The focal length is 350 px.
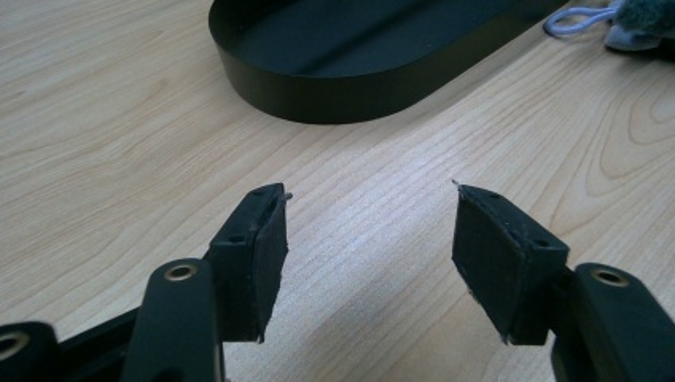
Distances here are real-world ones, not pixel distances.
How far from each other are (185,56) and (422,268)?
0.691 feet

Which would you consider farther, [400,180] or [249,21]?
[249,21]

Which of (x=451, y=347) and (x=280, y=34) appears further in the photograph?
(x=280, y=34)

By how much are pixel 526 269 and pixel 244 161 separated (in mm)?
142

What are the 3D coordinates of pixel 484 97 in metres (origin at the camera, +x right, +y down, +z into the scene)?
(0.083, -0.053, 0.195)

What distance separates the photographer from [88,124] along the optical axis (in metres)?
0.202

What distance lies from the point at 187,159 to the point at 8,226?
0.086m

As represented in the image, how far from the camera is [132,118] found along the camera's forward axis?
202 millimetres

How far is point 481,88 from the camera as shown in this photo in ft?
0.655

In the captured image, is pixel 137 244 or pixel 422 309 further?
pixel 137 244

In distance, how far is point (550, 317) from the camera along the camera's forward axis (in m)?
0.071

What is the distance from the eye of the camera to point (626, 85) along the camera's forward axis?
0.633 ft

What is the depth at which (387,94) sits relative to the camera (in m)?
0.180

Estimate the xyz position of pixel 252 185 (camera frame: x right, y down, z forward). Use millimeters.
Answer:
(-42, -3, 169)

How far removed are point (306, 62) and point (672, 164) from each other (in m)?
0.198

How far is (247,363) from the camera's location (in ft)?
0.402

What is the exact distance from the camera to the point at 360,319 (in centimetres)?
12.9

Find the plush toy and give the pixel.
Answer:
[642,16]
